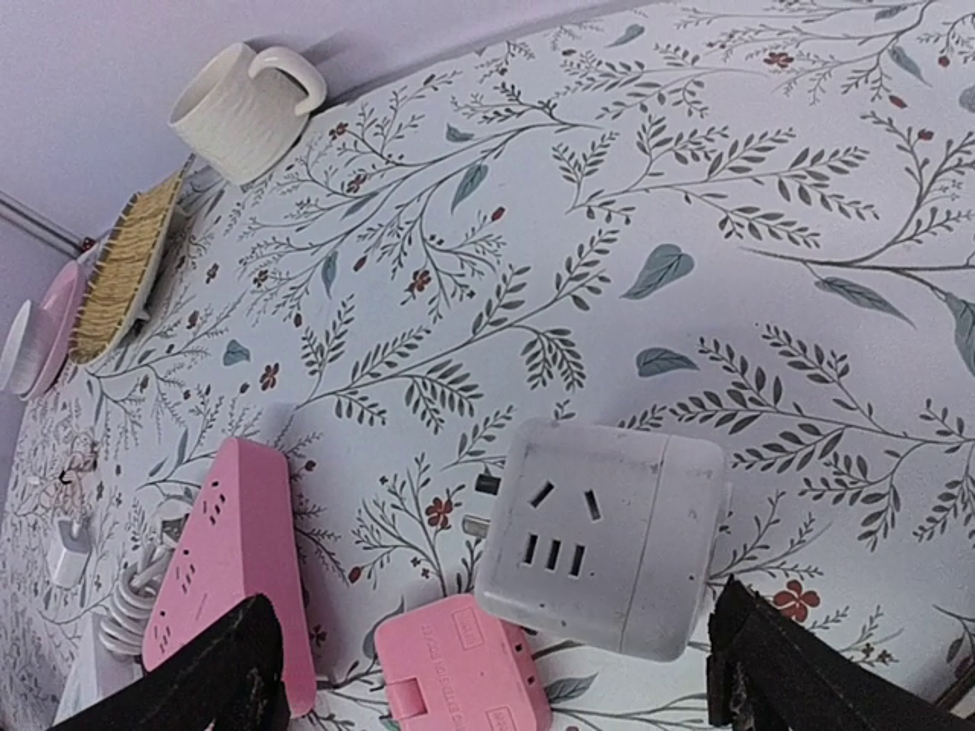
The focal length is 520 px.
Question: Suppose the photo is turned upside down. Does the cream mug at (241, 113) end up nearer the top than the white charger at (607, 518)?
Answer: No.

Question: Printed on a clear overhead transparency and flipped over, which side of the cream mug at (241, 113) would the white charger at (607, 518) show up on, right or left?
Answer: Left.

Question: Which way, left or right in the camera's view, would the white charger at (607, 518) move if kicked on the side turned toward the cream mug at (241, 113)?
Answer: Right.

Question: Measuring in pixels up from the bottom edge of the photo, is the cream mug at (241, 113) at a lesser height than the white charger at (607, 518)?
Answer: No.

